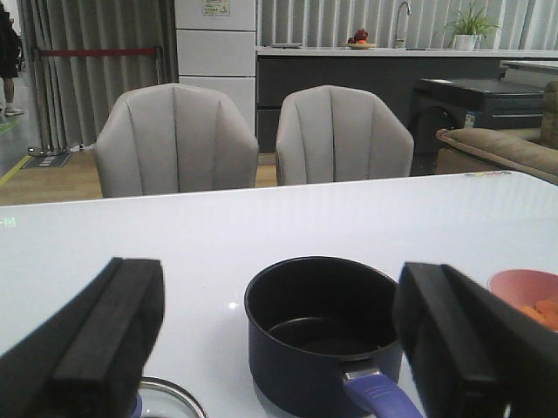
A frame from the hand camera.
Operator: Distance from pixel 94,346 to pixel 227,258, in cm?
Robot: 61.1
Operator: Does pixel 94,346 sit beyond the 18 cm mark from the camera? (Y/N)
Robot: N.
Operator: For this image, determine the depth of pixel 355,104. Measure in cm.
Robot: 146.5
Operator: the camera and pixel 227,258 more than 40 cm apart? (Y/N)
Robot: Y.
